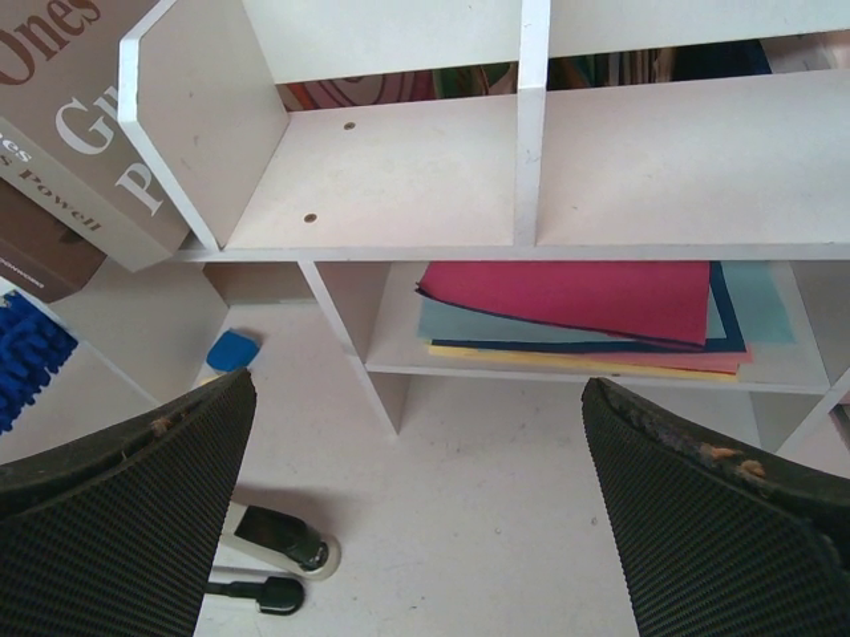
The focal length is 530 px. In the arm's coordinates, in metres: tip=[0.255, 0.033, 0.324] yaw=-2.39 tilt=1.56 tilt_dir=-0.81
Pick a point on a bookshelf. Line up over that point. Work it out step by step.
Bookshelf: pixel (715, 169)
Where the gripper would land: (499, 610)
Offset right in the picture ≈ 0.147 m
Offset up in the picture ≈ 0.163 m
Picture right, in the arm's axes = (cos(yaw), sin(yaw)) = (cos(-2.39), sin(-2.39)) = (-0.731, -0.683)
Picture up, in the arm's axes = (-sin(yaw), cos(yaw)) = (0.683, -0.731)
Move = offset right × picture right + offset up × picture up = 0.147 × (-0.731, -0.683) + 0.163 × (0.683, -0.731) = (0.004, -0.220) m
Target = tip + move = (0.255, 0.033) + (0.004, -0.220) = (0.259, -0.187) m
Length of the move = √(0.004² + (-0.220)²) = 0.220 m
Lined up before the move (within 0.02 m)? 0.220 ≥ 0.02, so no
